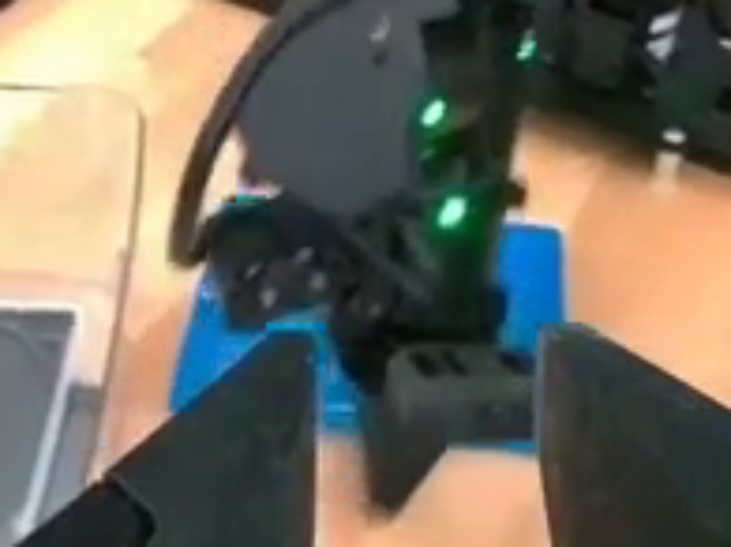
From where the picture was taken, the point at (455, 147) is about 41.1 cm away.
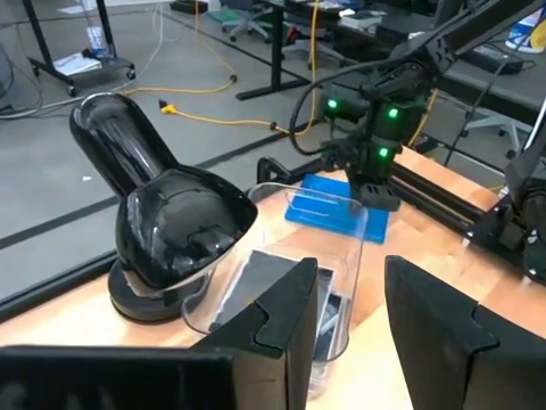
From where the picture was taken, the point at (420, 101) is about 47.4 cm away.
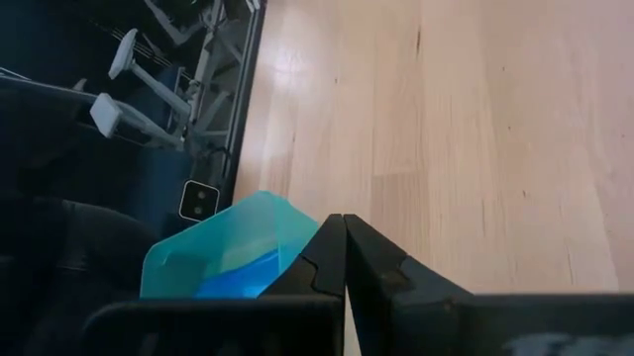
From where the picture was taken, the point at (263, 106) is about 39.8 cm away.
